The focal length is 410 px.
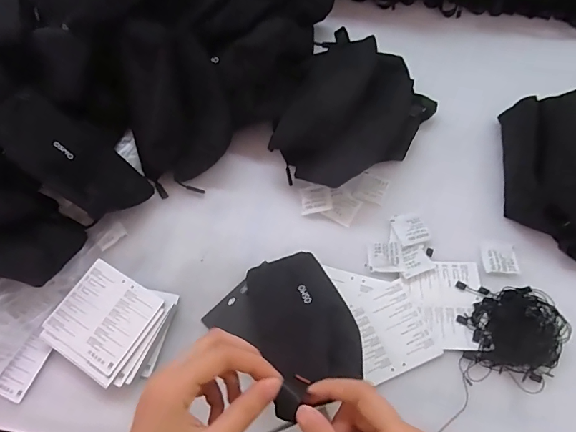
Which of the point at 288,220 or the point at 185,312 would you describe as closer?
the point at 185,312

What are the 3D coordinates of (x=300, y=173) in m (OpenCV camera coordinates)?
(0.015, -0.052, 0.502)

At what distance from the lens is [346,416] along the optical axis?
11.02 inches

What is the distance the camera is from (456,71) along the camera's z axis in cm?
61.1

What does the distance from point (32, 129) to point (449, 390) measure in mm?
530

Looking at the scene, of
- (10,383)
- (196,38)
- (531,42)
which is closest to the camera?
(10,383)

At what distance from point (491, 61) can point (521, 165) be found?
0.679ft

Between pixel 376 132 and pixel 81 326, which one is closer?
pixel 81 326

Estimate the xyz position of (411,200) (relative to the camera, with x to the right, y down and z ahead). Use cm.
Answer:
(15.4, -1.9, 51.4)

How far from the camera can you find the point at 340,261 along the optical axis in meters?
0.483

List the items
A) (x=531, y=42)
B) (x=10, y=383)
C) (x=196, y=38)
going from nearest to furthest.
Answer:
(x=10, y=383) → (x=196, y=38) → (x=531, y=42)

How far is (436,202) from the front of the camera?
0.513 m

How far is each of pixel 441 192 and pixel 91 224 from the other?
1.429 feet

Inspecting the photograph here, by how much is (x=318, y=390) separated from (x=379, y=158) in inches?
12.00

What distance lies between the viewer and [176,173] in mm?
528

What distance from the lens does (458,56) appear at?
0.624 m

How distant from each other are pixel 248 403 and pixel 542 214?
0.402 m

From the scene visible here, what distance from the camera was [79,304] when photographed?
448 millimetres

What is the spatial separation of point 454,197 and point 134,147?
0.419 metres

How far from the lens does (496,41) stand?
0.643 metres

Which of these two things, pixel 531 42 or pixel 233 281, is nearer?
pixel 233 281

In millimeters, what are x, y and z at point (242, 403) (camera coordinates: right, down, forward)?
(-29, 119, 261)

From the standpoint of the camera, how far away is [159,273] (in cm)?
48.5
